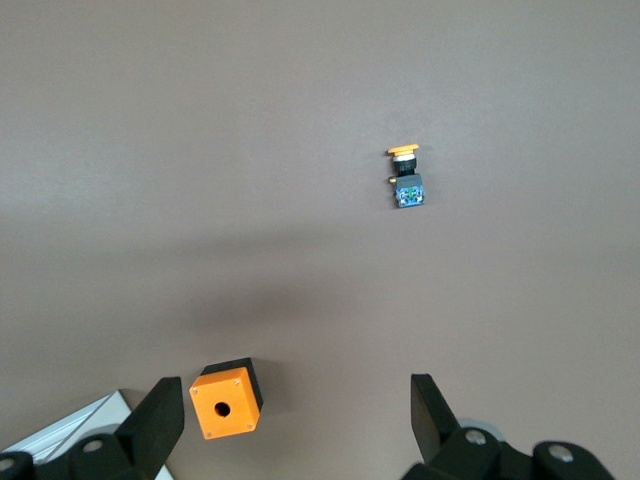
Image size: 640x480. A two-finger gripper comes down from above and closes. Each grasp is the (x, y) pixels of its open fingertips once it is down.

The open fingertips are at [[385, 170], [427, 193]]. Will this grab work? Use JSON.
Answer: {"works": true}

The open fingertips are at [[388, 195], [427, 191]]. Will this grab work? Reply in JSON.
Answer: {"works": true}

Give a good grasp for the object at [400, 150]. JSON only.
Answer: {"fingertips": [[381, 181], [425, 172]]}

